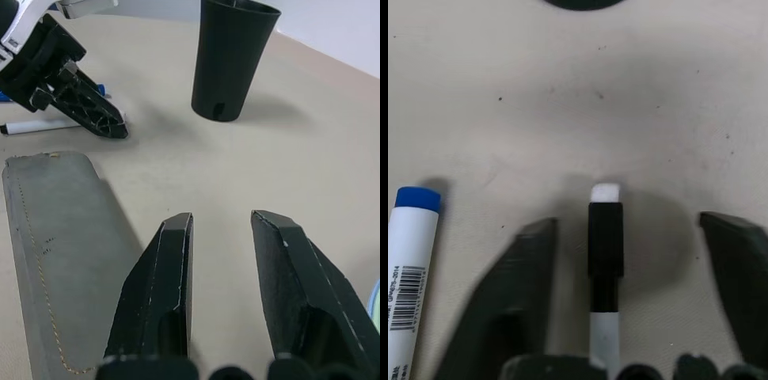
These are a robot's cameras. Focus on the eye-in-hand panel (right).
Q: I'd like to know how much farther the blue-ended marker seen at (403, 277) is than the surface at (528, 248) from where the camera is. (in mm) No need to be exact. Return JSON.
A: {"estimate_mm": 30}
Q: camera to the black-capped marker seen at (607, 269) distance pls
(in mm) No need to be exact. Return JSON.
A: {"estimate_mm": 103}
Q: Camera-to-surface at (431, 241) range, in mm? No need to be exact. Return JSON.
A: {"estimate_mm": 117}
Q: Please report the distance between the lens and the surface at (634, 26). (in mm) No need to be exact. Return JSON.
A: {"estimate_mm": 142}
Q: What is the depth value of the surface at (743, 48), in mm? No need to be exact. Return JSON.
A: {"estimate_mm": 137}
